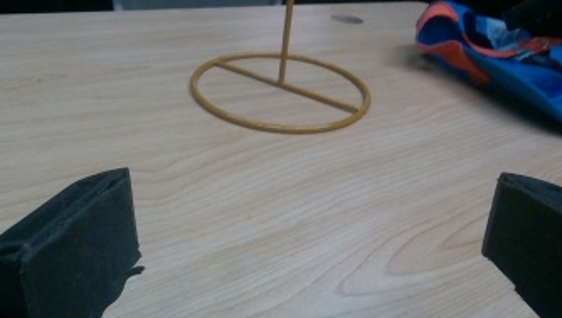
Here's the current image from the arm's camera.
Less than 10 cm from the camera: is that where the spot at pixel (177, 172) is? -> No.
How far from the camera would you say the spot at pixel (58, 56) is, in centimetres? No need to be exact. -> 35 cm.
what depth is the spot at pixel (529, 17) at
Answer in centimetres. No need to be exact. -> 41 cm.
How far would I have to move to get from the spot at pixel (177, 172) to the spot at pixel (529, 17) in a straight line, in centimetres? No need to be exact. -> 42 cm.
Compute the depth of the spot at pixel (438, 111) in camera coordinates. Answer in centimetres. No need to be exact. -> 33 cm.
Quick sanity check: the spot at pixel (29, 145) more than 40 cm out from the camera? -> No.
